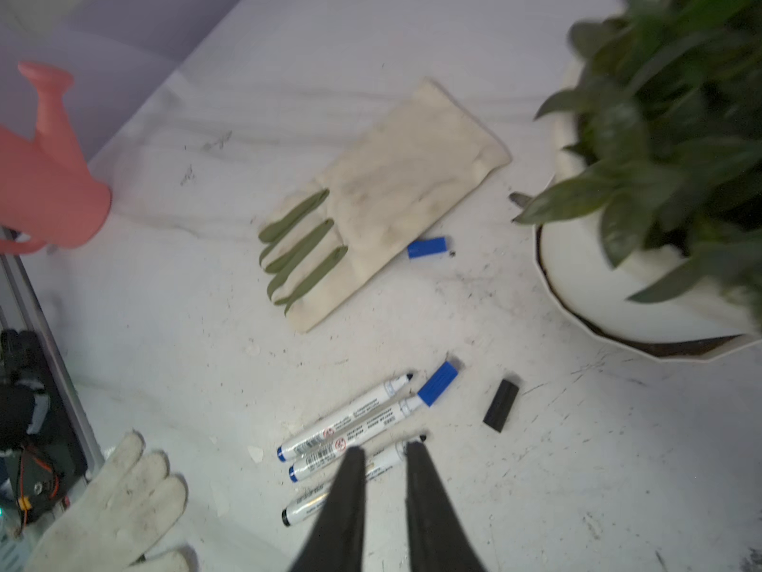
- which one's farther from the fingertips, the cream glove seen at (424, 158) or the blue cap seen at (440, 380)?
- The cream glove
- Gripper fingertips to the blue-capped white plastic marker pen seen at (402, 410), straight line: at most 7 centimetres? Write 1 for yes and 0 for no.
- 0
